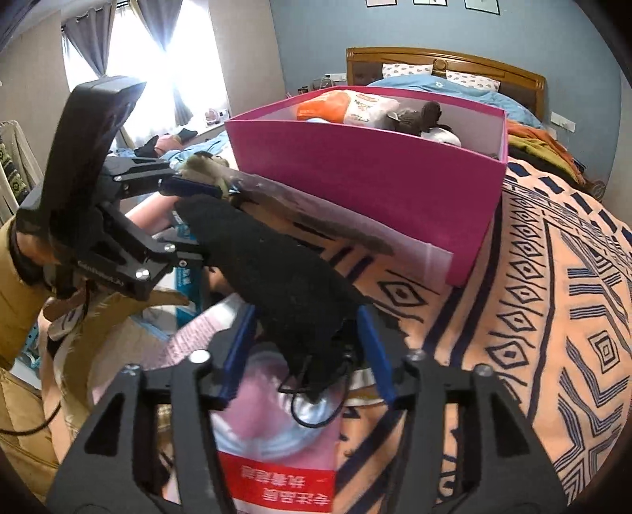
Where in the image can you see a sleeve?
(15, 300)

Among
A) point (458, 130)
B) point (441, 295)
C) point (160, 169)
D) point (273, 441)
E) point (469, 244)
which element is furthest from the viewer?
point (458, 130)

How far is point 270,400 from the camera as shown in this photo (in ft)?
0.396

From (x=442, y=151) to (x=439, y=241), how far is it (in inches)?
2.56

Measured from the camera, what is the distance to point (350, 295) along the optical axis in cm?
13.3

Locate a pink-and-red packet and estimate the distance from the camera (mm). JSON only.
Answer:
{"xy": [273, 446], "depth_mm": 98}

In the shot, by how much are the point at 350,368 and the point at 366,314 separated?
0.043 m

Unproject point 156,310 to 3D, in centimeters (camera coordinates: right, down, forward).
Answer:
(-12.4, 5.1, 16.9)

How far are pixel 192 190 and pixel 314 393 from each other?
19.1cm

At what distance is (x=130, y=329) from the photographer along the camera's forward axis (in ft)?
0.510

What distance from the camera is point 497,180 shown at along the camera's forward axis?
0.324 ft

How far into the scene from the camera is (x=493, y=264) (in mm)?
170

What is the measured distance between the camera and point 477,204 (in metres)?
0.116

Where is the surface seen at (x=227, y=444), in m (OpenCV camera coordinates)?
(-0.044, 0.110, 0.098)

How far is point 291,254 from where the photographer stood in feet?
0.471

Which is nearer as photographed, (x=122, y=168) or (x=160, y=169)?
(x=122, y=168)

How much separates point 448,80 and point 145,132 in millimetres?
2650

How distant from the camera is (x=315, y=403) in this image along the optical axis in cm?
11.6

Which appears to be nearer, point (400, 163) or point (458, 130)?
point (400, 163)
